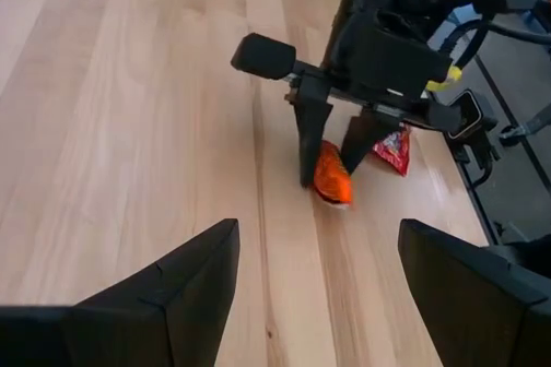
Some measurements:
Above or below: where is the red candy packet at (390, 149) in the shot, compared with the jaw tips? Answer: above
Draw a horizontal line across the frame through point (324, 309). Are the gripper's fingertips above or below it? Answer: above
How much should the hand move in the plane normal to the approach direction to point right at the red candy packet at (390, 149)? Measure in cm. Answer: right by 8.9, down by 4.1
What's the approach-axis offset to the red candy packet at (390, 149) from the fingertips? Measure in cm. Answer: 24.5
